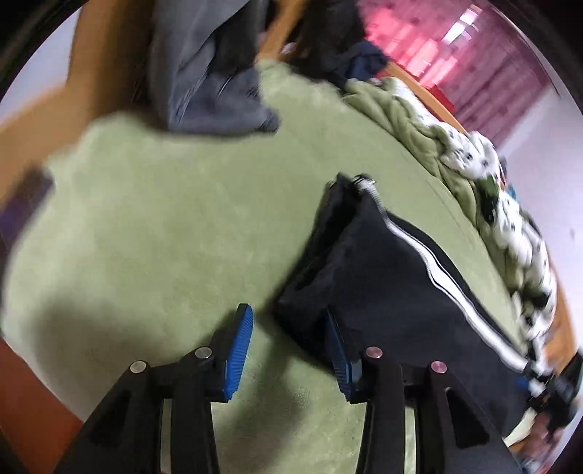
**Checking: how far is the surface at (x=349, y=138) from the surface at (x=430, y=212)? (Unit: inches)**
9.2in.

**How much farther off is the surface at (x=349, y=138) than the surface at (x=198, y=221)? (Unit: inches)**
10.2in.

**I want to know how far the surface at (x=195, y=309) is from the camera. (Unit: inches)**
4.4in.

